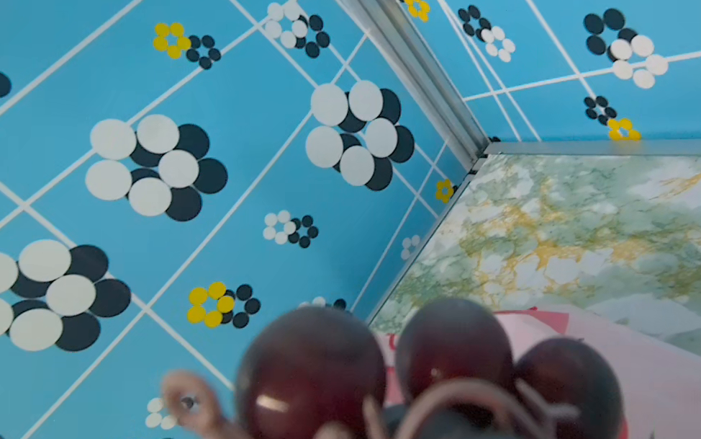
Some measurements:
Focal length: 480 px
real distance the spot at pixel <129, 163> to the spot at pixel <555, 79> (mm)	434
the spot at pixel <160, 67> to the spot at pixel <258, 19> straight line (mm)	109
the spot at pixel <258, 19> camera depth (mm)	544
depth to the spot at pixel <34, 303> (mm)	492
camera range to the spot at pixel <129, 163> (mm)	510
the spot at pixel <165, 211> range from camera (mm)	526
the spot at pixel <220, 254> z-depth (mm)	553
